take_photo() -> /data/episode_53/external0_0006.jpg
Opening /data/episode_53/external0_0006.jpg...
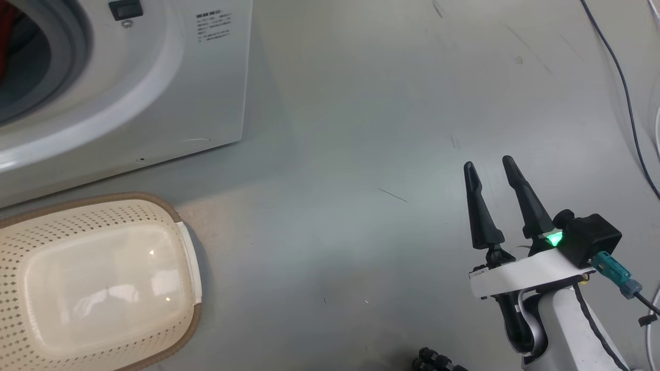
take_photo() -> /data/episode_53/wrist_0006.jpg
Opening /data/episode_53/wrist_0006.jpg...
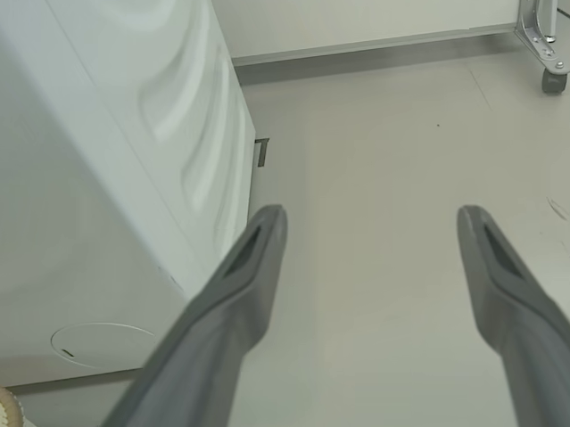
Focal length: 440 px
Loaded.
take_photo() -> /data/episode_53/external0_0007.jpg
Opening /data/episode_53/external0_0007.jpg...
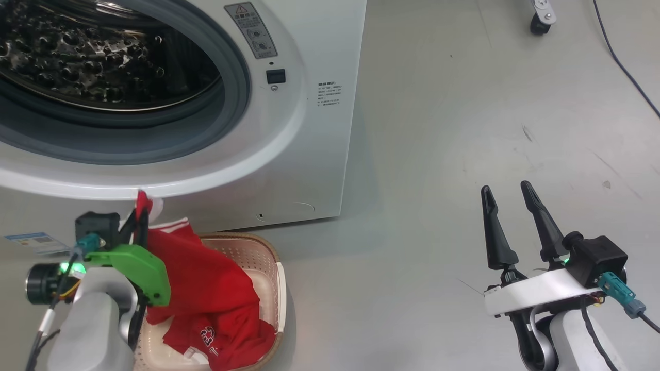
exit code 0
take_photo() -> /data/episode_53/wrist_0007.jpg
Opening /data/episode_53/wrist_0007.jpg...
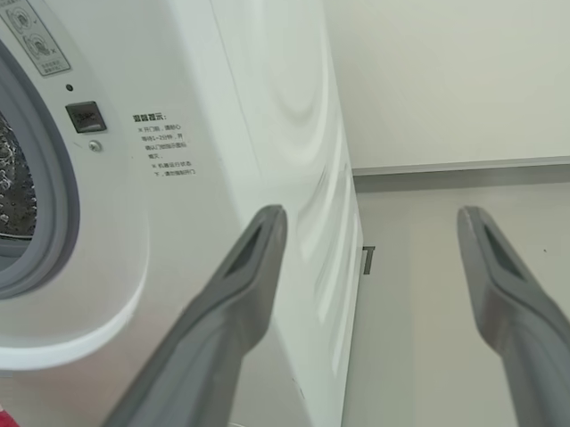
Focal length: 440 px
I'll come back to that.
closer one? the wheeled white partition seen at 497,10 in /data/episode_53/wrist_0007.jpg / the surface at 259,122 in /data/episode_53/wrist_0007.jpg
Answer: the surface at 259,122 in /data/episode_53/wrist_0007.jpg
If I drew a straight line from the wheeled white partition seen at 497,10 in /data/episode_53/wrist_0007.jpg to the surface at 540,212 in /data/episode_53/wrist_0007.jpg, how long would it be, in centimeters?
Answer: 41.7 cm
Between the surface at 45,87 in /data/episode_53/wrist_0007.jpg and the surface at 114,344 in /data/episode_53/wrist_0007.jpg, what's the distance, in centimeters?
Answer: 23.9 cm
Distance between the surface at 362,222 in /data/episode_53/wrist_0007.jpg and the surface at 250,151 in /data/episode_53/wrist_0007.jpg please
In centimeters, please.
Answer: 68.3 cm
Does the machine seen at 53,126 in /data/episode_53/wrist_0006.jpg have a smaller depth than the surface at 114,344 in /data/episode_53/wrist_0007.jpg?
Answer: yes
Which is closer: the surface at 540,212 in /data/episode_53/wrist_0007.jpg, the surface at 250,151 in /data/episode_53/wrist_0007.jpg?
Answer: the surface at 250,151 in /data/episode_53/wrist_0007.jpg
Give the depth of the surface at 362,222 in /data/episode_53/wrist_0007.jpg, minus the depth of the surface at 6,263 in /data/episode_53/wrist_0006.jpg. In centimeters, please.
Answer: 59.9 cm
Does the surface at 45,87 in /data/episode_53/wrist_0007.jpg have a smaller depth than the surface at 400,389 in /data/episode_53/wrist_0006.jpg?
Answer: yes
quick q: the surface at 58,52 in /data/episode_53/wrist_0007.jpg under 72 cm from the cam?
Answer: yes
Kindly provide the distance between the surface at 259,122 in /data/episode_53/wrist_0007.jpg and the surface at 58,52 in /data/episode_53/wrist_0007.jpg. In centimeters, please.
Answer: 14.4 cm
